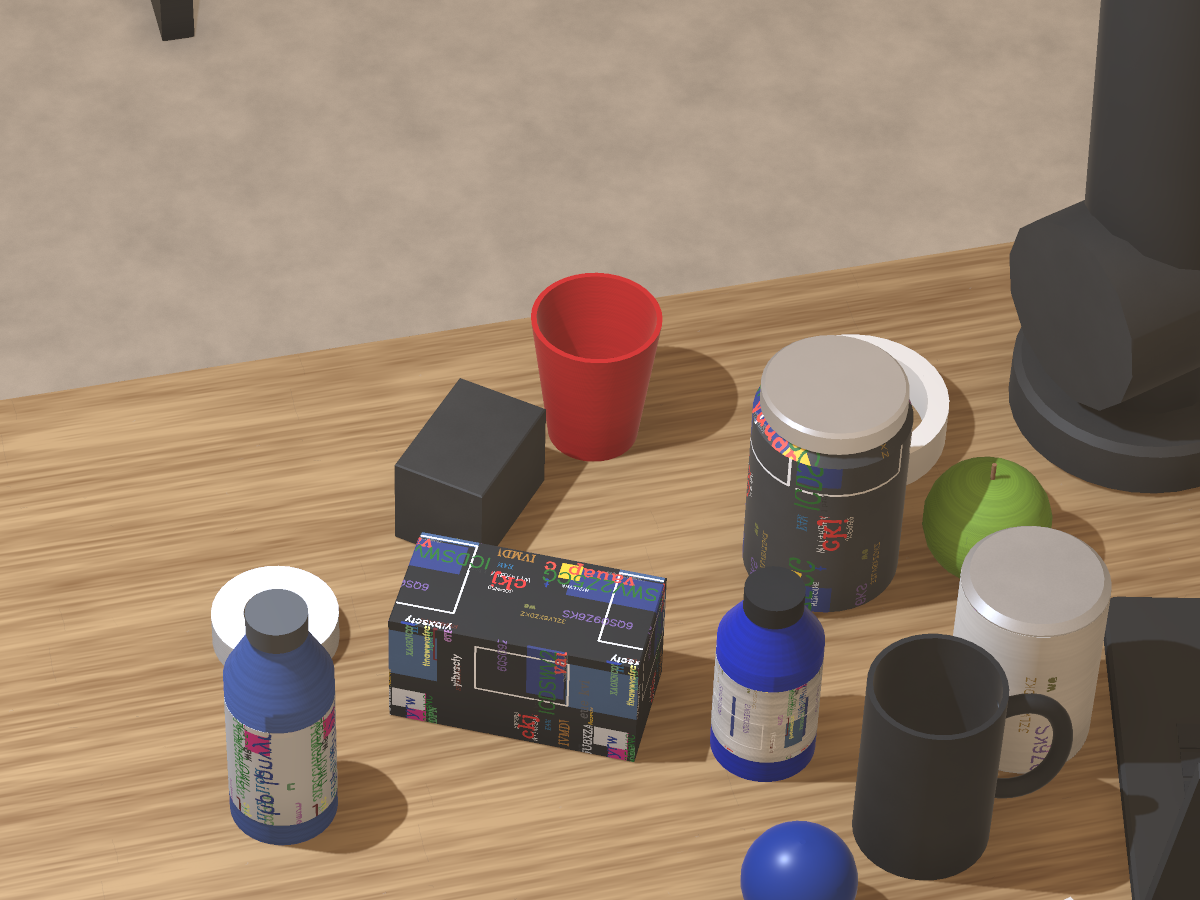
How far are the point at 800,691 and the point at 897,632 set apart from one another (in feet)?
0.43

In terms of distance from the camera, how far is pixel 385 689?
219.5 centimetres

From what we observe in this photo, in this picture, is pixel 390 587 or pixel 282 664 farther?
pixel 390 587

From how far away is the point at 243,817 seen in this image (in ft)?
6.95

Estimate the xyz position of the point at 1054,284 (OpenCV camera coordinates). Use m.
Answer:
(0.239, -0.087, 2.266)

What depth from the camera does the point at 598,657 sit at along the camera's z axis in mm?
2117

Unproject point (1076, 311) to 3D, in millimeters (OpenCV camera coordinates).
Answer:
(249, -72, 2256)

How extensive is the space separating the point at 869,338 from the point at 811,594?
0.19 m

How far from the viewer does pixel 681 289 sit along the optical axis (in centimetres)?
380.2

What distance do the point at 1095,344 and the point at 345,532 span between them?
0.41 metres

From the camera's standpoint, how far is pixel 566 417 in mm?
2290

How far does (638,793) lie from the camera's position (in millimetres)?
2150

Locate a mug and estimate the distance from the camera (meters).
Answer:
[940, 755], 2.049 meters

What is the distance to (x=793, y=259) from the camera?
3834 mm

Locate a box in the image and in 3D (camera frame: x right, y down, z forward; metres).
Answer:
[526, 646], at (-0.036, 0.097, 2.122)

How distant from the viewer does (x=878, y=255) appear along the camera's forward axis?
3840 mm

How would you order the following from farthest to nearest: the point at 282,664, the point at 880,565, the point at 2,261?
1. the point at 2,261
2. the point at 880,565
3. the point at 282,664

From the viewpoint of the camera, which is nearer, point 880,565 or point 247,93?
point 880,565

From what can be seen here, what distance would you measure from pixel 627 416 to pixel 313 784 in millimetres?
308
